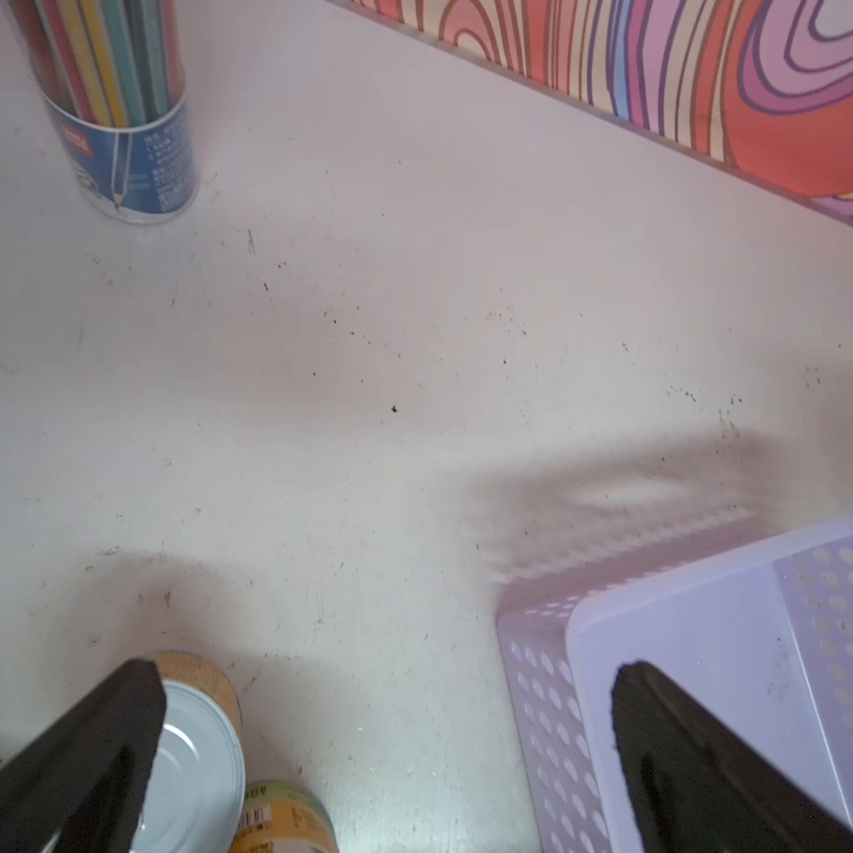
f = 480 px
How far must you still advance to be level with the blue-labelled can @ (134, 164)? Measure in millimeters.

199 millimeters.

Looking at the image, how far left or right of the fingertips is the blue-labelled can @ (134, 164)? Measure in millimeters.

122 millimeters to the left.

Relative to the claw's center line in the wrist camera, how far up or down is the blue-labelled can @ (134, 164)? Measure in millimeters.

87 millimeters up.

